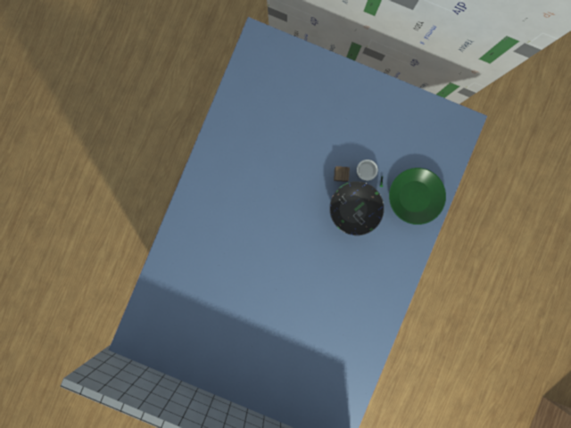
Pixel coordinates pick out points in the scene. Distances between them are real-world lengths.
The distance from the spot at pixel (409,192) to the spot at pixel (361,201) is 0.132 meters.
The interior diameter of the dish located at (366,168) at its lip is 0.047 meters.
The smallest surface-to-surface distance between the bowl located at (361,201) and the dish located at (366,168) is 0.022 meters.
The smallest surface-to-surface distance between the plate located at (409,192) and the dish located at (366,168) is 0.046 meters.
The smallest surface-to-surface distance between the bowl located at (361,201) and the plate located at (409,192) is 0.032 meters.
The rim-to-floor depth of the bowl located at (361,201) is 0.057 meters.
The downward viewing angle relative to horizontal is 89°.
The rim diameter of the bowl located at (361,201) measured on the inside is 0.136 meters.
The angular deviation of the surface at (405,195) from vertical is 90°.
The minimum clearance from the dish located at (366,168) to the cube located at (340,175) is 0.021 meters.
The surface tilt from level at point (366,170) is 0°.
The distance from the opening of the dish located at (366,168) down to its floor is 0.016 meters.
